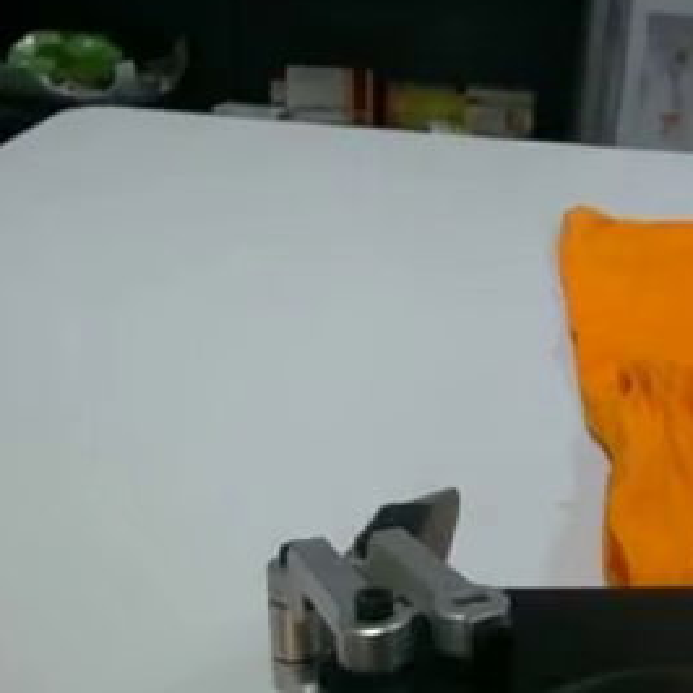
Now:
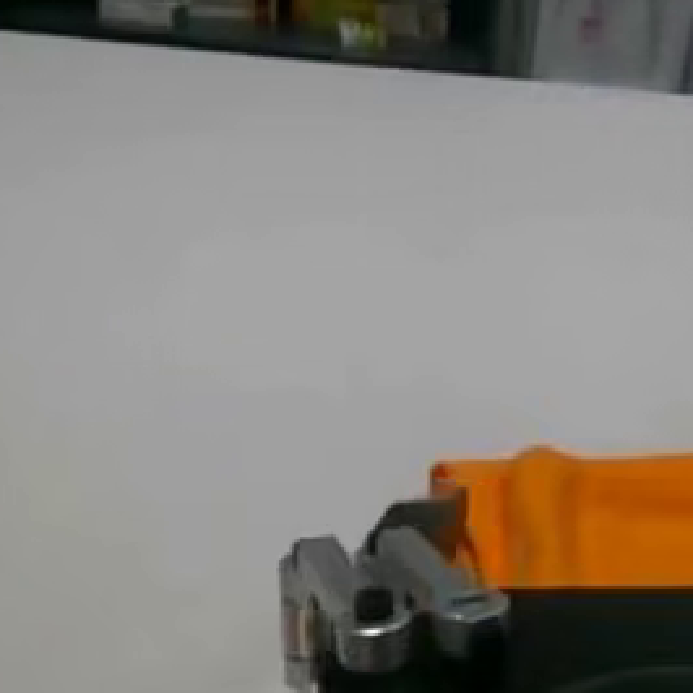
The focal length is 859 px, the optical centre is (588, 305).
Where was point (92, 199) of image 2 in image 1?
[190, 244]
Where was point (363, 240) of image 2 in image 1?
[445, 282]
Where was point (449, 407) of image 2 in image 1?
[527, 433]
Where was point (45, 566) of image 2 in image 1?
[117, 564]
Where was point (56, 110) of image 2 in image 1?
[164, 171]
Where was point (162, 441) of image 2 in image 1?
[240, 454]
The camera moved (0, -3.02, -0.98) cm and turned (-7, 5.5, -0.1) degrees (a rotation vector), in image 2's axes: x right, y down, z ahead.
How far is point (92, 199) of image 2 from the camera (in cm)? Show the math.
In image 1: (190, 244)
Lens distortion: small
With the camera's turn undone = (190, 244) rotated by (7, -5.5, 0.1) degrees = (77, 130)
Disparity in y = 130 - 199 = -69 px
Pixels from centre = 130 - 305 = -175 px
Depth = (focal length * move down - pixels from centre * move ahead) / disparity = (859 * (-3.02) - (-175) * (-0.98)) / (-69) = (-2594.18 - 171.5) / (-69) = -2765.68 / (-69) = 40.1 cm
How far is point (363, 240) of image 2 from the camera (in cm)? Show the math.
In image 1: (445, 282)
Lens distortion: small
With the camera's turn undone = (445, 282) rotated by (7, -5.5, 0.1) degrees = (357, 174)
Disparity in y = 174 - 240 = -66 px
Pixels from centre = 174 - 305 = -131 px
Depth = (focal length * move down - pixels from centre * move ahead) / disparity = (859 * (-3.02) - (-131) * (-0.98)) / (-66) = (-2594.18 - 128.38) / (-66) = -2722.56 / (-66) = 41.3 cm
